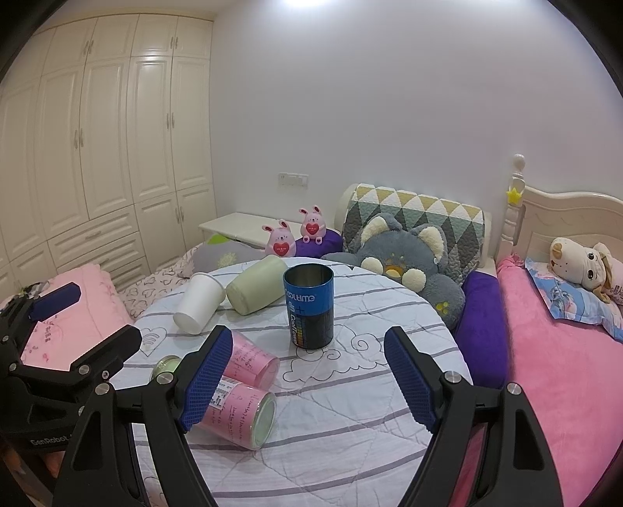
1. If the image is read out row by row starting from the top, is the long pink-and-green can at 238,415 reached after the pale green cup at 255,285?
Yes
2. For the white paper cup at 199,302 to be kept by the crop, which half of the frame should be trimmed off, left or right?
Right
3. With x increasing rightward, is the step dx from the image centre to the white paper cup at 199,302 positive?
No
